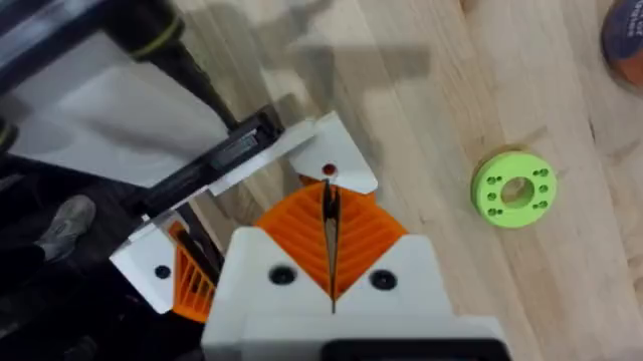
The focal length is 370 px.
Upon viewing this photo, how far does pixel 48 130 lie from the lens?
130 millimetres

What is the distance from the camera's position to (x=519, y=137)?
41.4 centimetres

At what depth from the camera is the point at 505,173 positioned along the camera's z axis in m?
0.405

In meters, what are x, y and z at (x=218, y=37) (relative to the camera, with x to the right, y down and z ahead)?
(-0.110, -0.142, 0.376)

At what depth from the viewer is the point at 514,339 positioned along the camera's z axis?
502 millimetres

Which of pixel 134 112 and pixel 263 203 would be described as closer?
pixel 134 112

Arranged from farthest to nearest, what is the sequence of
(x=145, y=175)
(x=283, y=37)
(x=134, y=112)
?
(x=283, y=37) > (x=145, y=175) > (x=134, y=112)

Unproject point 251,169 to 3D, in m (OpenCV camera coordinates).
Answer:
(-0.042, -0.003, 0.210)

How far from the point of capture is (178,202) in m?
0.222

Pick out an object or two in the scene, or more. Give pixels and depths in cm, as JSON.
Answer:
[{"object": "holder", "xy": [216, 161], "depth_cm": 20.7}, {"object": "green disc", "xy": [514, 189], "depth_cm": 42.9}]

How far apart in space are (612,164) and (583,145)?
4.6cm

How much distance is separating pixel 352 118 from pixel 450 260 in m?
0.220

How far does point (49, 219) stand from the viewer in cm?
142.0

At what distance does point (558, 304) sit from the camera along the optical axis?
48.6 cm

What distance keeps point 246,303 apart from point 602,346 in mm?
606

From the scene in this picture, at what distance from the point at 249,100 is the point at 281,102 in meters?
0.035

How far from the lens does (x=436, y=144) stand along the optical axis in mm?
415

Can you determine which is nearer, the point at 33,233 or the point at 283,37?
the point at 283,37
